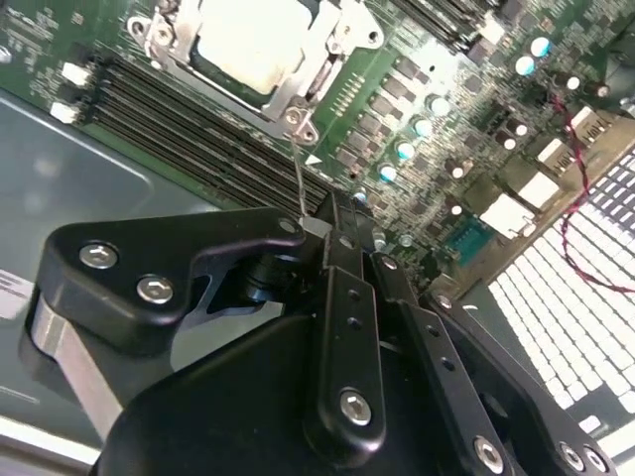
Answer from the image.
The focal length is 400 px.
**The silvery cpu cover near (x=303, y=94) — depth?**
About 19.0 cm

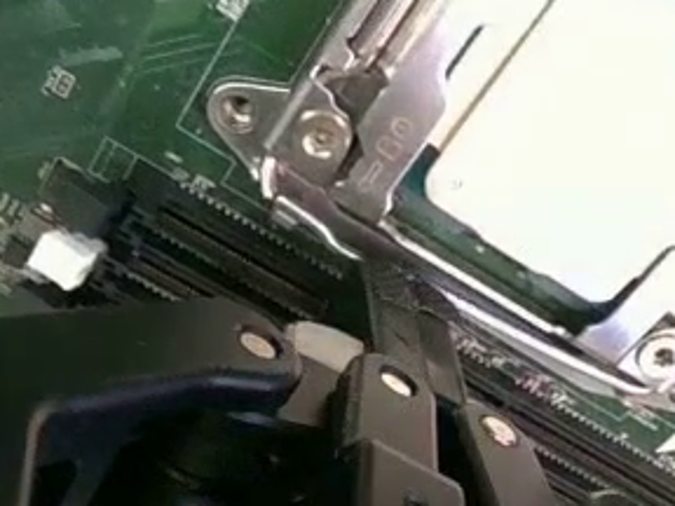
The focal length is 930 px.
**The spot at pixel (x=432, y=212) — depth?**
About 14.9 cm

